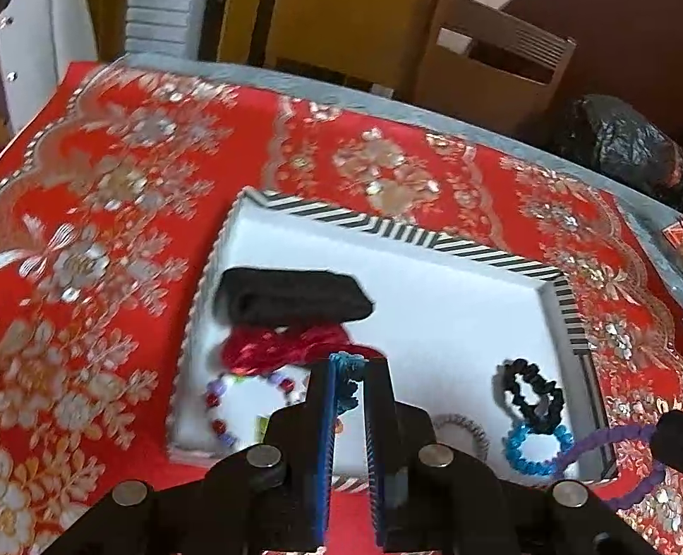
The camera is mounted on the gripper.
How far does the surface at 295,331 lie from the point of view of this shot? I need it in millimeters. 303 mm
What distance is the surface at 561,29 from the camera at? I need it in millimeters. 936 mm
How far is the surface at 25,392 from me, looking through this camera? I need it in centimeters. 23.0 cm
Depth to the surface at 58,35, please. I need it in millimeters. 624 mm
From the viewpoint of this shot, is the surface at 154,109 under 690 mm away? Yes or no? Yes
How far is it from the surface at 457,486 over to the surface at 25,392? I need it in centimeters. 28.8 cm
